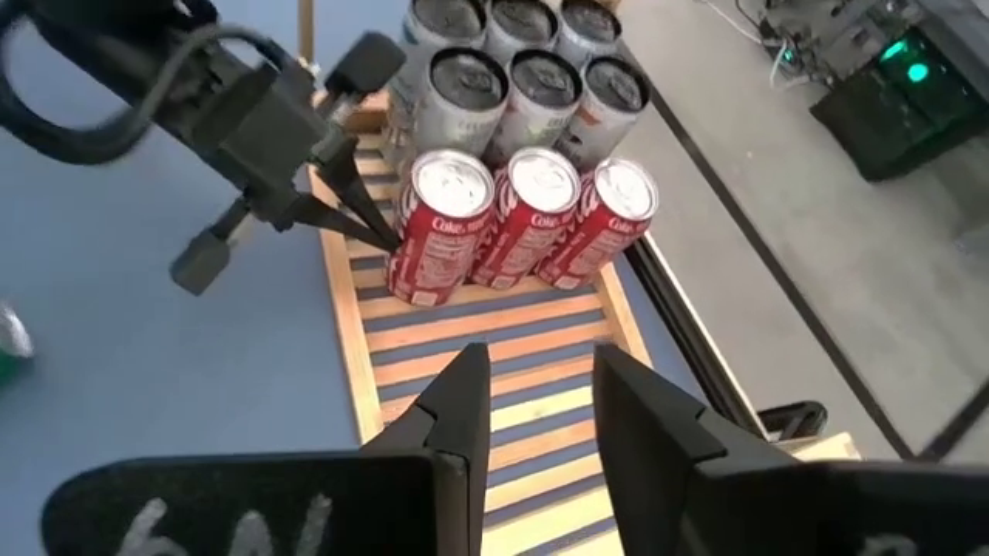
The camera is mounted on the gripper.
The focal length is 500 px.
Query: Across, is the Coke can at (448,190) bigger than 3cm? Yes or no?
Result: Yes
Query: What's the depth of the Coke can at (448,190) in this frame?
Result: 32.4cm
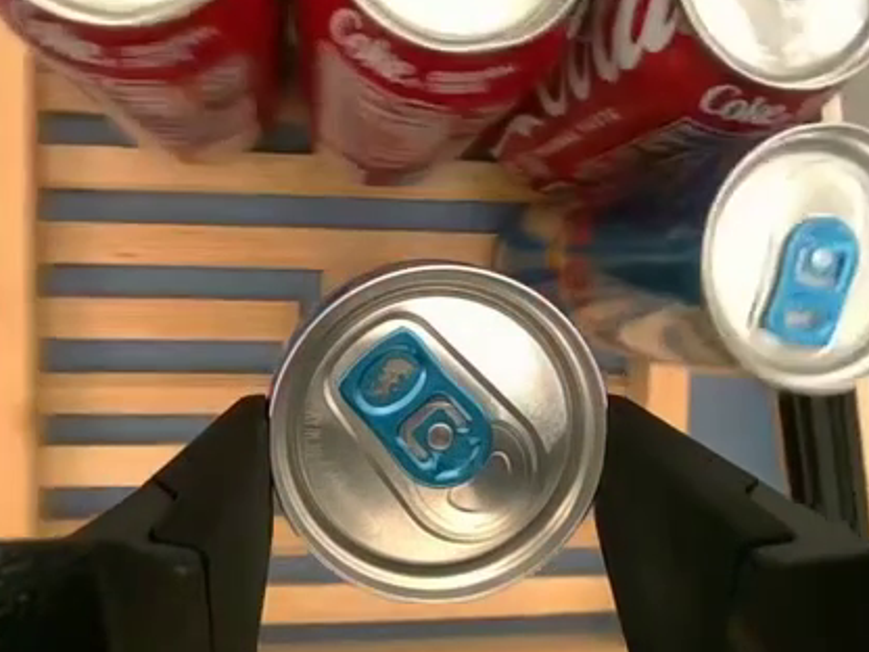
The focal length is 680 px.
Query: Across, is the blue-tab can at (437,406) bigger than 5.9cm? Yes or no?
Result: No
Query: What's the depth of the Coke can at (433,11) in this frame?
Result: 12.9cm
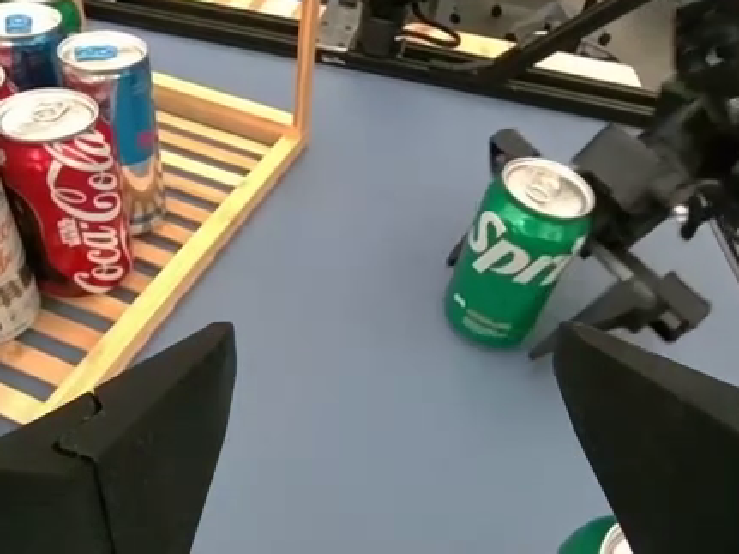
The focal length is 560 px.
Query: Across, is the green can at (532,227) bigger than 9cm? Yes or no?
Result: No
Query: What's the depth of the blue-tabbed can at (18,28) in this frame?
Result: 34.3cm
